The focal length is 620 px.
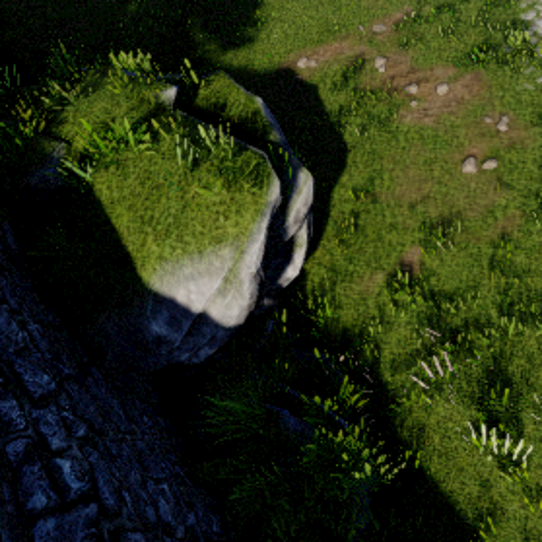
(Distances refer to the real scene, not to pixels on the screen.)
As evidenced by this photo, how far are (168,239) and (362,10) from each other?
10394 mm

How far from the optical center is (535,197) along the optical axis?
11020 millimetres

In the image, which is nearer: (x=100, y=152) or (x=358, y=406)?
(x=100, y=152)

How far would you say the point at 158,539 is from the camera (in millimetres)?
7034

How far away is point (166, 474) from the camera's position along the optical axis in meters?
8.15

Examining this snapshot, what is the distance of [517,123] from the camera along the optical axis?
474 inches

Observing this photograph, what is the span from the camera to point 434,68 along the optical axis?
13596mm

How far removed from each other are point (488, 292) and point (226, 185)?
15.5 feet

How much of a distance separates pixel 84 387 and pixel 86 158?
354cm

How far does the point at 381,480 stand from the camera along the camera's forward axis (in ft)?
27.1

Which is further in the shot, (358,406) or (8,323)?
(358,406)

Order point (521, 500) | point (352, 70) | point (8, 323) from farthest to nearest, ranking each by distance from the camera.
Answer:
point (352, 70), point (521, 500), point (8, 323)

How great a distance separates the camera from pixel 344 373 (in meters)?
10.1

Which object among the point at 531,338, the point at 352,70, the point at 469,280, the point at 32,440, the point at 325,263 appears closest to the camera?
the point at 32,440

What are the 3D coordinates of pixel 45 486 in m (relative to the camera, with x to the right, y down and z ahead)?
(-2.21, 2.08, 6.22)

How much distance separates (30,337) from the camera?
787cm

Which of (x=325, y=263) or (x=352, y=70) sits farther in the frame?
(x=352, y=70)

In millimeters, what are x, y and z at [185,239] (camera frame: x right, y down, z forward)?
(-1156, -442, 8251)

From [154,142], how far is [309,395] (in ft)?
15.1

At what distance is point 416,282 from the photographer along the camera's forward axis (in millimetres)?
10769

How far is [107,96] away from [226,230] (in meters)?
3.52

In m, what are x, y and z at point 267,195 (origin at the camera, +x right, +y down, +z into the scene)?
(-0.07, -1.09, 8.65)

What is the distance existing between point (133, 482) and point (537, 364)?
19.7 ft
